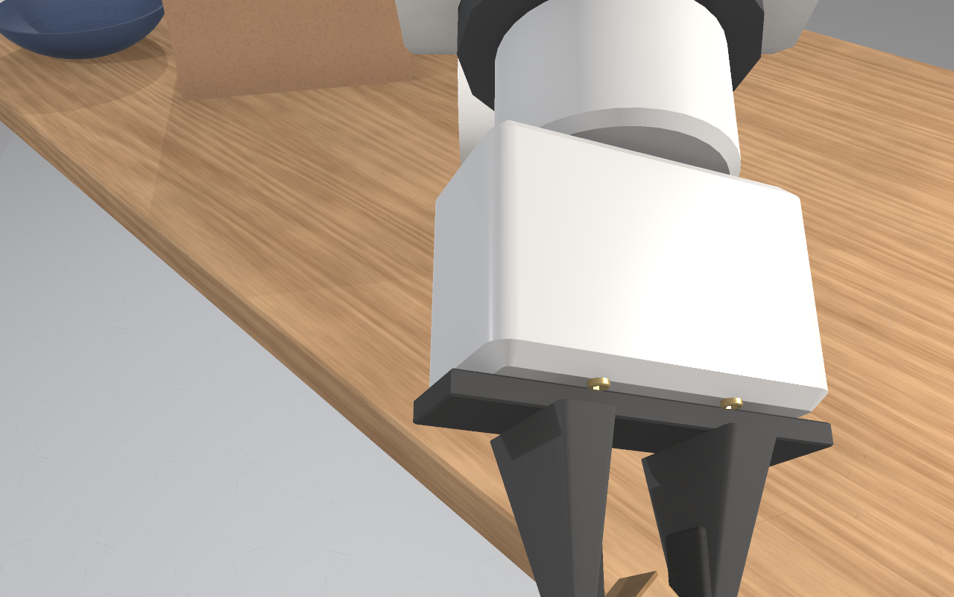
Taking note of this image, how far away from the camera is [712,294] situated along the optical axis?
0.694 feet

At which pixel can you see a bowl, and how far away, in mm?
(78, 20), 950 mm

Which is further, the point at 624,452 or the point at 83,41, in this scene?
the point at 83,41

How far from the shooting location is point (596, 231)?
0.673 ft

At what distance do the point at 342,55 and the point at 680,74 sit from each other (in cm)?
63.0

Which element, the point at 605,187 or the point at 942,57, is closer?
the point at 605,187

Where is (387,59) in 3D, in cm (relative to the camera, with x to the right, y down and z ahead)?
(-7.9, -21.0, 81.6)

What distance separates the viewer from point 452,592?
1311mm

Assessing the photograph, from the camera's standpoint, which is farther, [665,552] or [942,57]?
[942,57]

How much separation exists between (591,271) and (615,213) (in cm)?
1.7

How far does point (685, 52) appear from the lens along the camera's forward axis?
0.223 meters

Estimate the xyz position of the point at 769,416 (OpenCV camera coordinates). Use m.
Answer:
(0.068, 0.028, 0.217)

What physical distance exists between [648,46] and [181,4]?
0.633 m

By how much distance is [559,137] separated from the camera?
0.693 feet

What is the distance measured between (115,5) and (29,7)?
81 millimetres

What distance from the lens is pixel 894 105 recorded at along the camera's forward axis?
773 millimetres

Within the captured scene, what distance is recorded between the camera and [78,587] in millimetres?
1327

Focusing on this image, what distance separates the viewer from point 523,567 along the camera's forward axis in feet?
1.398
